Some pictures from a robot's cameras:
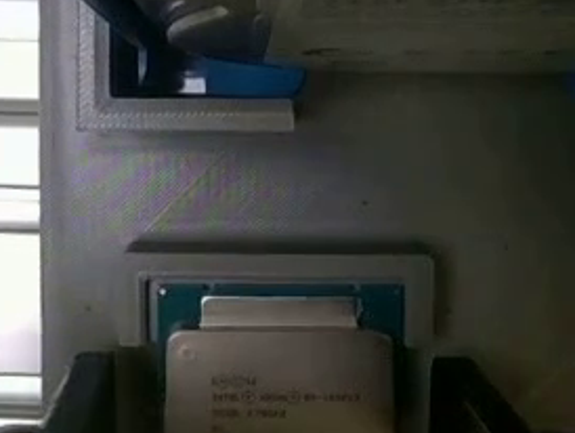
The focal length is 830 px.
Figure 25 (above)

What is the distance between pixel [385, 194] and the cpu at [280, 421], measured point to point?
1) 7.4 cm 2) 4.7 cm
2)
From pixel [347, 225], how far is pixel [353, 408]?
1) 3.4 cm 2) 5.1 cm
1)
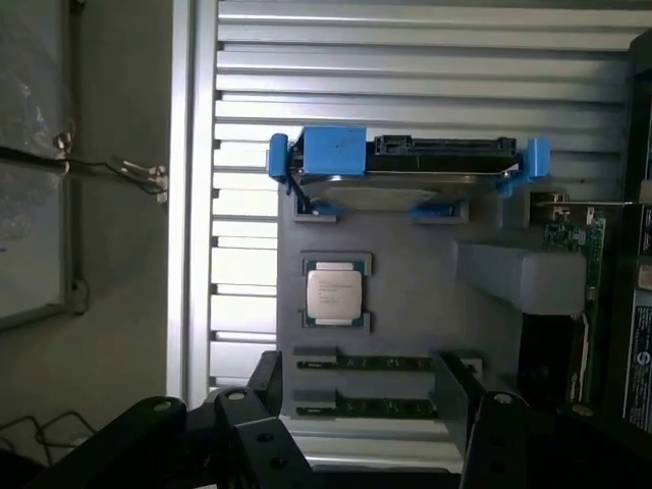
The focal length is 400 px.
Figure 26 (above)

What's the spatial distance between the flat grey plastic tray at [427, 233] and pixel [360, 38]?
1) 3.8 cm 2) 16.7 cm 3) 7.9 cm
2)
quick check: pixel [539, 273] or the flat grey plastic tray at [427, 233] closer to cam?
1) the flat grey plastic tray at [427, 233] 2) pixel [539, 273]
2)
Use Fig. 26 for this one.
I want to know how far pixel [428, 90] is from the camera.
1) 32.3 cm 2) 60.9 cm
1)
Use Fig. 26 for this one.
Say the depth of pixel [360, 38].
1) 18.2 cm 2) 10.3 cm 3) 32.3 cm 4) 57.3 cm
3)
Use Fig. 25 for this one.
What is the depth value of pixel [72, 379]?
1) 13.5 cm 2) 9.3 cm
1)
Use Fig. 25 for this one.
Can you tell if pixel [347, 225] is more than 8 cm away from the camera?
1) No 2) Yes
2)
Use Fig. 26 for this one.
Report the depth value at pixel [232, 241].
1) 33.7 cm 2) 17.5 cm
1)
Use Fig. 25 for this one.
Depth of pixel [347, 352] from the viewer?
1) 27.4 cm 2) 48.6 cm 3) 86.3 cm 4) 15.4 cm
4)
